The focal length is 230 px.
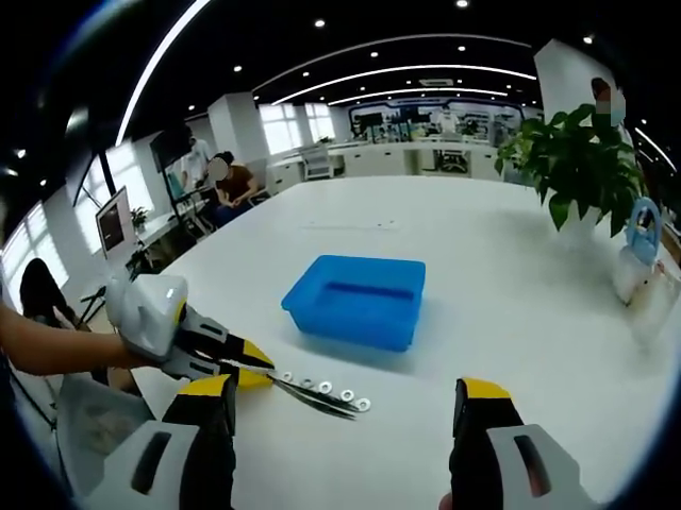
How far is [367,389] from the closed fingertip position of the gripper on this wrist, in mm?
120

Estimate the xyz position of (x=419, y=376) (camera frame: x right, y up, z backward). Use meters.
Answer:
(0.084, -0.120, -0.219)

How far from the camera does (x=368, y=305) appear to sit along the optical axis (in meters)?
0.33

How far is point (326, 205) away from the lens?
2.478ft

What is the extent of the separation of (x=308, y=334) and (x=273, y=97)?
5.56 m

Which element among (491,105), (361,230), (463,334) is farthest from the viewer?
(491,105)

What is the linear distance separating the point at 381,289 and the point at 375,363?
5.06 inches

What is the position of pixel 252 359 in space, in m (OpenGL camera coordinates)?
(-0.107, -0.107, -0.234)

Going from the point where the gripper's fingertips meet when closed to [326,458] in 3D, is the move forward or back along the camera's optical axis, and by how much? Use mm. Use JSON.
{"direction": "forward", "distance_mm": 33}

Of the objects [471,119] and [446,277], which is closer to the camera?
[446,277]

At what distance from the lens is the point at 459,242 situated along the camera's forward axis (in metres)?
0.42

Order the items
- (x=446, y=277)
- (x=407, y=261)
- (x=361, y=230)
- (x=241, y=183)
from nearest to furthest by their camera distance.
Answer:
(x=407, y=261) < (x=446, y=277) < (x=361, y=230) < (x=241, y=183)

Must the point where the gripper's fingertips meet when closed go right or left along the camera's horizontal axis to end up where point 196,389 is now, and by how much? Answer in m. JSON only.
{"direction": "left", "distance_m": 0.075}

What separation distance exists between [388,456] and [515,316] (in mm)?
248

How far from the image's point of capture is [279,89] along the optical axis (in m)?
3.56

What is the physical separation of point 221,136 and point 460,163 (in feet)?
14.82

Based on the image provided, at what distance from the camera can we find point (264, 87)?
3227mm

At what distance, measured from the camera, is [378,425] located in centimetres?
18.2

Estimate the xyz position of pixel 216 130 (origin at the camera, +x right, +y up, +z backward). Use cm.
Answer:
(-234.3, 255.3, -307.2)

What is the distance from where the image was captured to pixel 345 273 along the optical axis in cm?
36.1

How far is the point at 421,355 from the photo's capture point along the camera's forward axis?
0.793 feet

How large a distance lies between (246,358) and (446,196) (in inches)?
28.40

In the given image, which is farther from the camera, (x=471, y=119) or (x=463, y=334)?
(x=471, y=119)

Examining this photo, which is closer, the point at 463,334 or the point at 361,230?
the point at 463,334

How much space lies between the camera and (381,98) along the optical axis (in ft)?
15.34

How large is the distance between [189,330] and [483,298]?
38.8 cm

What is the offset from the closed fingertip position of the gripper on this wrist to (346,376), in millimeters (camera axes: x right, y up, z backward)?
(-1, -63, -112)
